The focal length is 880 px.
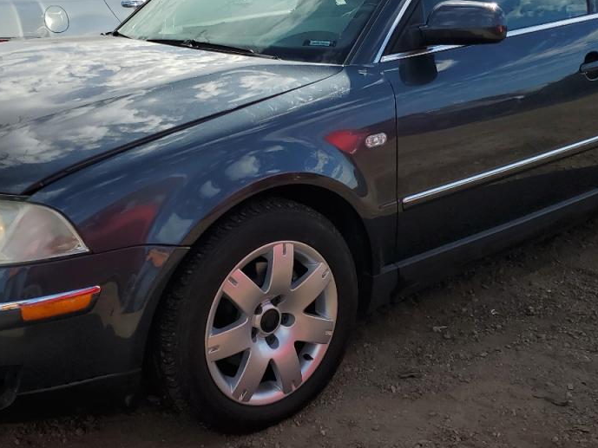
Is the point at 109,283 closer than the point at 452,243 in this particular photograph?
Yes

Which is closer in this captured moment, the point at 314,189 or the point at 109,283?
the point at 109,283

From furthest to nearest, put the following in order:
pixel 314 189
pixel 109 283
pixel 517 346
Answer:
pixel 517 346
pixel 314 189
pixel 109 283

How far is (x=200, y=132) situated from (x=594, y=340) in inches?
73.9

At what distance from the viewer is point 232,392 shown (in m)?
2.67

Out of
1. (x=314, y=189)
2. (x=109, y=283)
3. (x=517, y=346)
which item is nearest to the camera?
(x=109, y=283)

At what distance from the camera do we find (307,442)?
2793 mm

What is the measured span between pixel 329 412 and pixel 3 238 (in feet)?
4.13

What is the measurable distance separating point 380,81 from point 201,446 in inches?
51.6

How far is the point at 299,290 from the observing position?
2749 mm

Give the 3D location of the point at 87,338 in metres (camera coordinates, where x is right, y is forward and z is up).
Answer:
(-0.57, 2.36, -0.31)

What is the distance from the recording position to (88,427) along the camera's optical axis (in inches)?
112

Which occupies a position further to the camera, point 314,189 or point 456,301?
point 456,301

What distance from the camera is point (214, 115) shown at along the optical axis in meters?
2.60

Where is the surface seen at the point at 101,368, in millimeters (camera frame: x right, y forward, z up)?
(-542, 2418, -397)

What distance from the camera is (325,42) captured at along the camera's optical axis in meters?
3.02

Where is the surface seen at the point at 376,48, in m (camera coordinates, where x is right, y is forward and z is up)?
(0.26, 2.95, 0.59)

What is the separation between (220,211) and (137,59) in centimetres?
90

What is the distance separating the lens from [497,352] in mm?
3393

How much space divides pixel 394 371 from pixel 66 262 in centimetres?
143

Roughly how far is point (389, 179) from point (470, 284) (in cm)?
121

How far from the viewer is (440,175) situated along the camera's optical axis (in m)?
3.10

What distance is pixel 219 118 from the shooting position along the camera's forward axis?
2595mm
